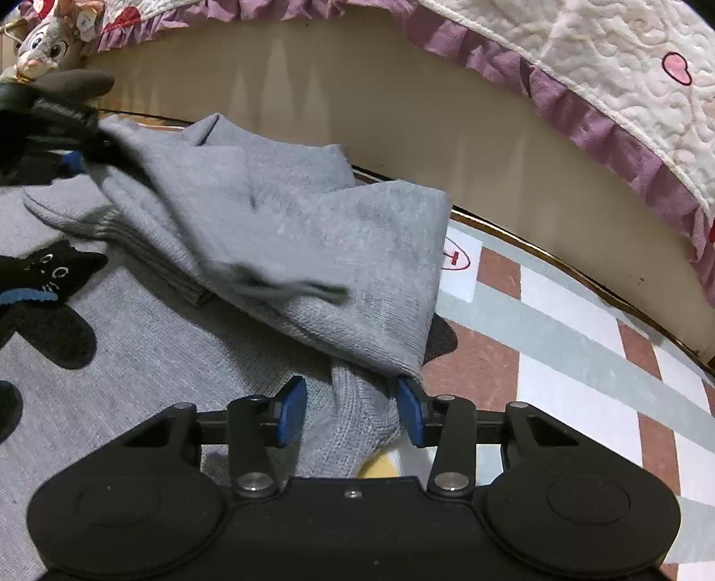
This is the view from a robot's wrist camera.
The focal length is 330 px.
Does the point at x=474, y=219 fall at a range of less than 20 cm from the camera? No.
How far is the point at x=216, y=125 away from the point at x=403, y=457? Around 0.449 m.
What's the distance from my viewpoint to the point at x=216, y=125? Around 0.382 m.
